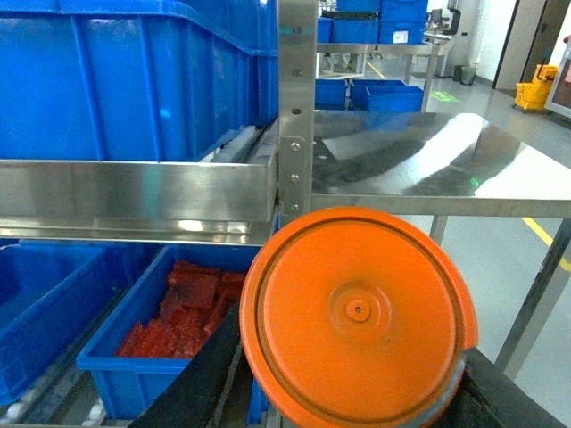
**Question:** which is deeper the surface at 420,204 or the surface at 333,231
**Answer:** surface at 420,204

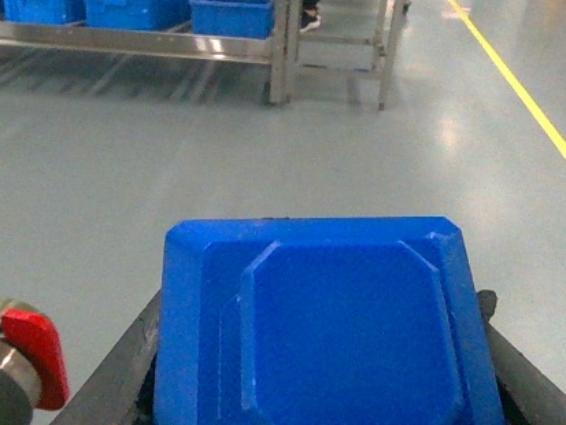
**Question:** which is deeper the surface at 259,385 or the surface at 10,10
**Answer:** surface at 10,10

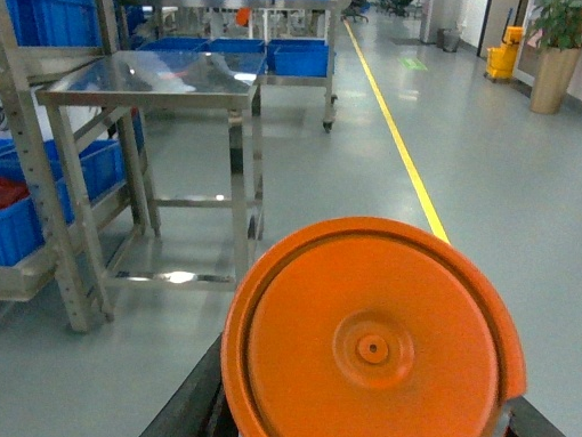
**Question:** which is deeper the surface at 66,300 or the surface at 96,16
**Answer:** surface at 96,16

